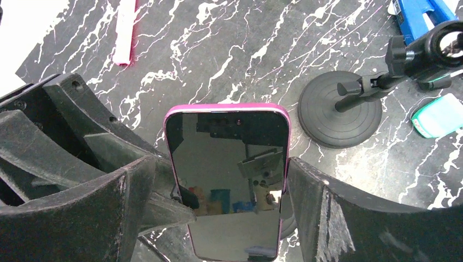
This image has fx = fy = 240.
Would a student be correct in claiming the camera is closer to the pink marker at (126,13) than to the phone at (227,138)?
no

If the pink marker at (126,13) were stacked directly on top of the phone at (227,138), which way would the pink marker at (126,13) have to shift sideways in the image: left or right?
right

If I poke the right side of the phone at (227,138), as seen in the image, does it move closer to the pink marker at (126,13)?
yes

